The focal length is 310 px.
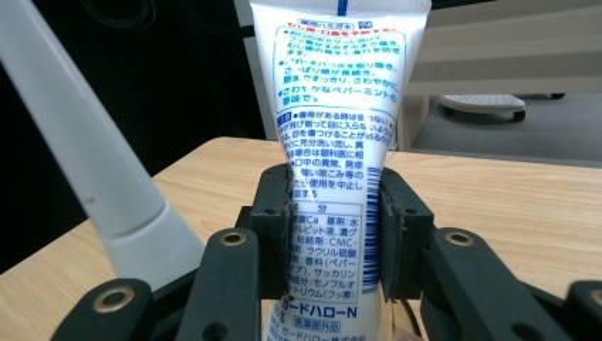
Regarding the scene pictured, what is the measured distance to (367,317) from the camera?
0.084 m

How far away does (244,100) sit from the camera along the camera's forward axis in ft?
4.723

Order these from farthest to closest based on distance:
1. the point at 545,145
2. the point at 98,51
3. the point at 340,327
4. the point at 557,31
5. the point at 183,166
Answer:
the point at 545,145 → the point at 98,51 → the point at 557,31 → the point at 183,166 → the point at 340,327

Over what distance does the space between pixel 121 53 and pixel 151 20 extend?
18.7 cm

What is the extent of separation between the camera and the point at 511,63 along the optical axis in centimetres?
101.1

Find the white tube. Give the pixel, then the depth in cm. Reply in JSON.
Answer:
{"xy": [334, 164], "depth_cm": 8.5}

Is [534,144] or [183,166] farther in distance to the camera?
[534,144]

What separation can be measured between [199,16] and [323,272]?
1399 mm

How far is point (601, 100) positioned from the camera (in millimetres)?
1449

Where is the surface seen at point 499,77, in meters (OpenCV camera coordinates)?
(0.681, -0.318, 1.051)

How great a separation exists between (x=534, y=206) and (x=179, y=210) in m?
0.345

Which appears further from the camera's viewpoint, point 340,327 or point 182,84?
point 182,84

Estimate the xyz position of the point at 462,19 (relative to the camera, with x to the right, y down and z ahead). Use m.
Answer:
(0.534, -0.499, 1.012)

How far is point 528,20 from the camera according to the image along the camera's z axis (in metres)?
0.930

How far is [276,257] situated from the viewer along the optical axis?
0.251 ft

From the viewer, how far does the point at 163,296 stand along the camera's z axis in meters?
0.064

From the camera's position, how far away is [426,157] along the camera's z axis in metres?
0.345

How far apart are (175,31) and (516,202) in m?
1.381
